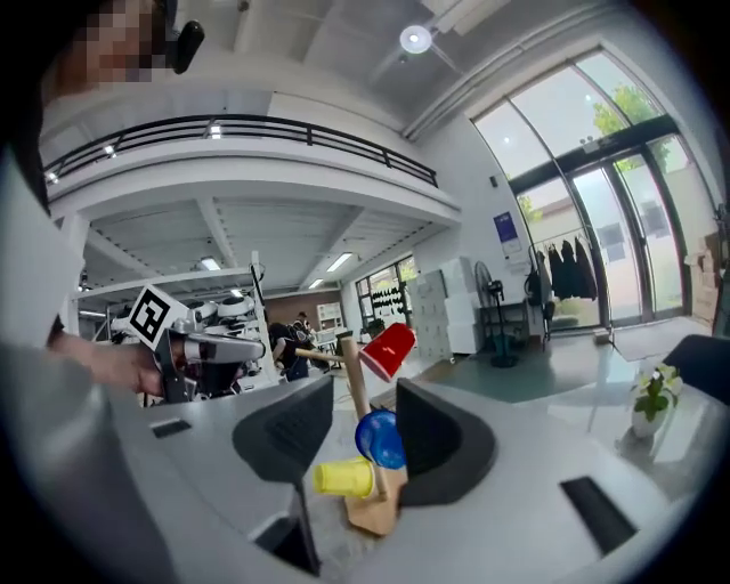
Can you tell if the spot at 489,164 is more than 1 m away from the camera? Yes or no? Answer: Yes
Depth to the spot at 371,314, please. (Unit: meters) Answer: 5.20
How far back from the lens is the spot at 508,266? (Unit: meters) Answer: 2.36
